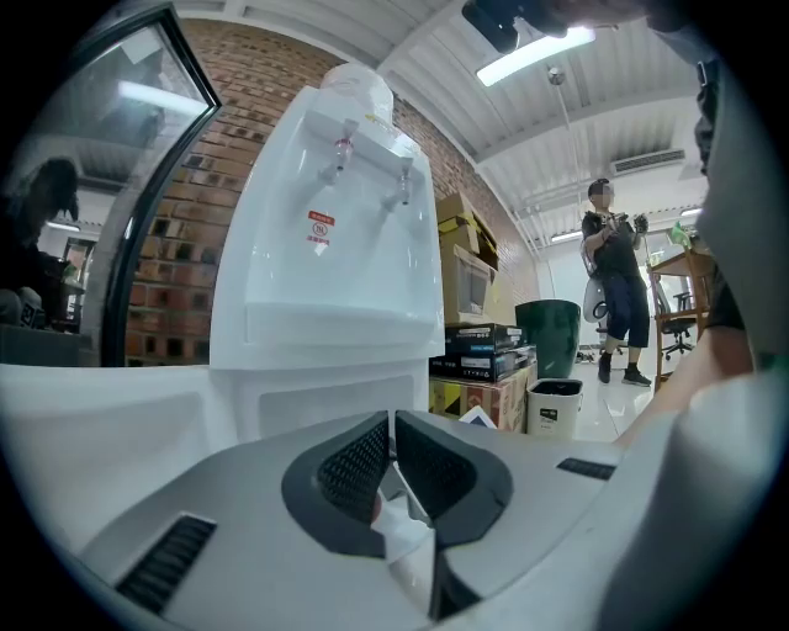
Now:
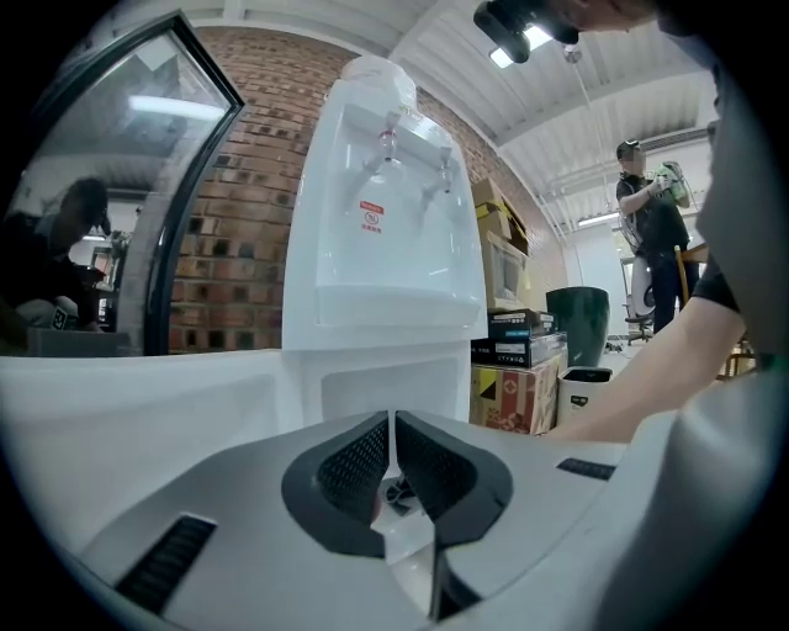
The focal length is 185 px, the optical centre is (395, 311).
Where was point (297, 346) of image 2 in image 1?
[224, 365]
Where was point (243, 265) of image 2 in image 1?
[204, 271]
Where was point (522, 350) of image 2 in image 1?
[487, 365]
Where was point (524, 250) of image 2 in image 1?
[493, 265]
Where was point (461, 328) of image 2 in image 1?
[413, 347]
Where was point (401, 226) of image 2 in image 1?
[352, 238]
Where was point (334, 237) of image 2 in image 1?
[275, 249]
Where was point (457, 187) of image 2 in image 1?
[420, 200]
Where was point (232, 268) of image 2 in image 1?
[193, 273]
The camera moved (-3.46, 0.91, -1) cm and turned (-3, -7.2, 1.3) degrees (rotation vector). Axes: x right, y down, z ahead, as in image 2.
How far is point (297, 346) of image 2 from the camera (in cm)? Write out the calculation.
Match in image 1: (224, 365)
Lens distortion: too large to triangulate
Estimated depth ≈ 13.4 cm
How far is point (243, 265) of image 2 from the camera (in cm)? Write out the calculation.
Match in image 1: (204, 271)
Lens distortion: too large to triangulate
Estimated depth ≈ 36.0 cm
